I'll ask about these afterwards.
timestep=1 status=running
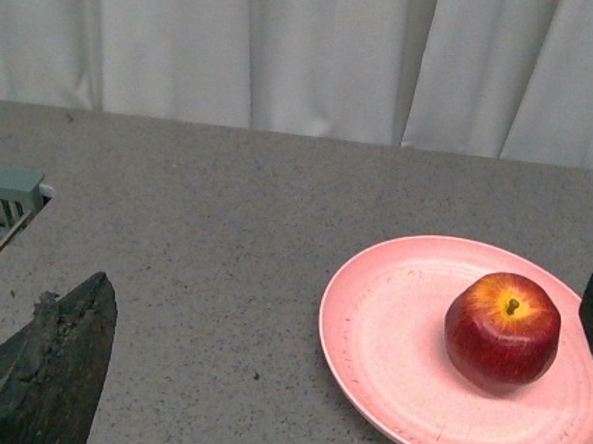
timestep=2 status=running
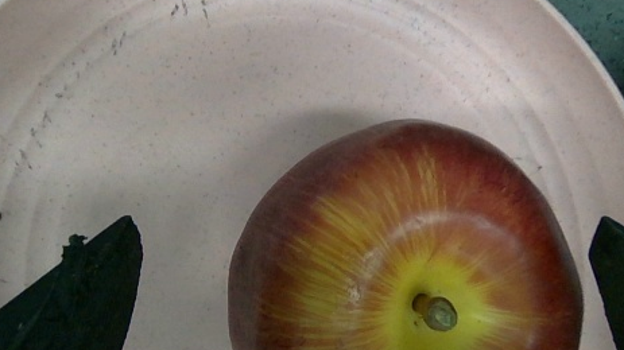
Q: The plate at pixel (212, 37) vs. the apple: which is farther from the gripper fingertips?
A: the plate
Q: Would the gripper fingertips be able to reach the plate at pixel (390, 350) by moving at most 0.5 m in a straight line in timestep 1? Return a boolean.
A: true
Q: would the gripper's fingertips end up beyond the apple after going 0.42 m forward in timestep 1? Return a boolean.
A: true
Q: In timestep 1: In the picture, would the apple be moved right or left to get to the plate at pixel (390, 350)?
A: left
